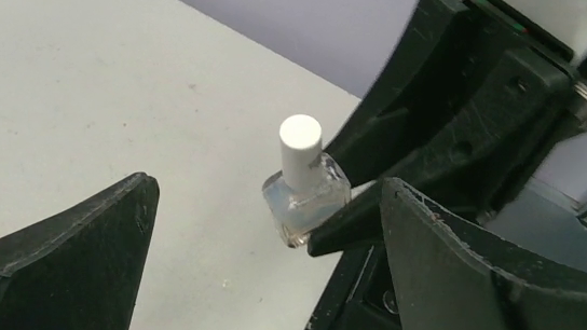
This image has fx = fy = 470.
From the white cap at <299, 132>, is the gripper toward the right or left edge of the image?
Left.
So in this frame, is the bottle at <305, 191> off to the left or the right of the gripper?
Right.
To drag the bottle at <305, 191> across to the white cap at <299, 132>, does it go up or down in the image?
Up.
